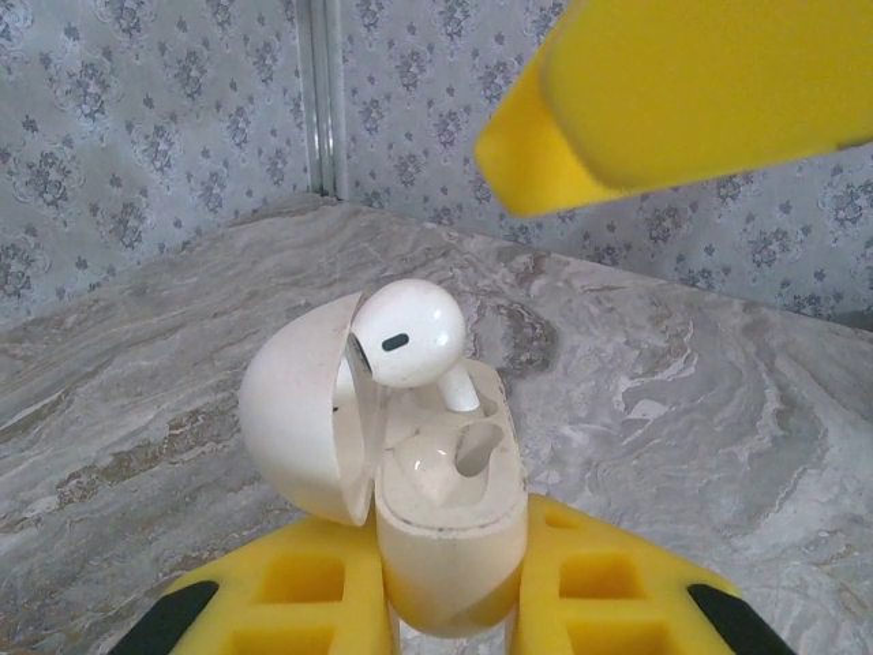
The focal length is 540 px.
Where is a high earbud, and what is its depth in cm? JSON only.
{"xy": [411, 326], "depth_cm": 7.5}
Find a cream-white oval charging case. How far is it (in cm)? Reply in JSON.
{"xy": [317, 450], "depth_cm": 6.0}
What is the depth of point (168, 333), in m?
0.45
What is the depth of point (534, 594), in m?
0.06
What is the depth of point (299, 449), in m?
0.06
